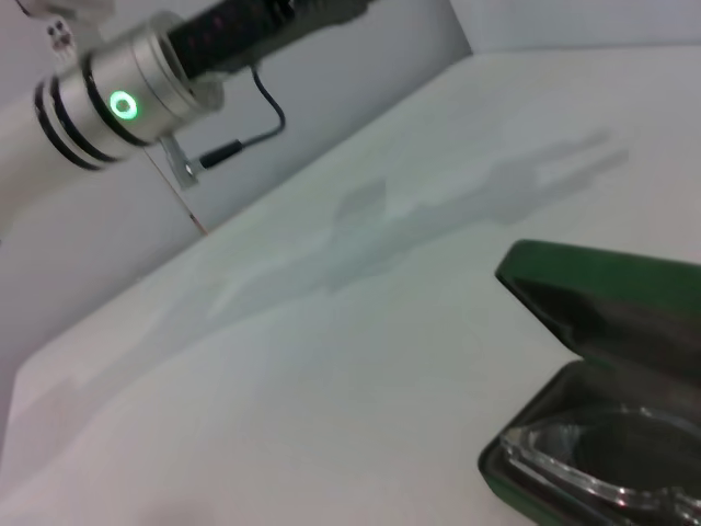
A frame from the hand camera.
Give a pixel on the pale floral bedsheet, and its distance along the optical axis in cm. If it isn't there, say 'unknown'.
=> unknown
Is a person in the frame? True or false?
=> false
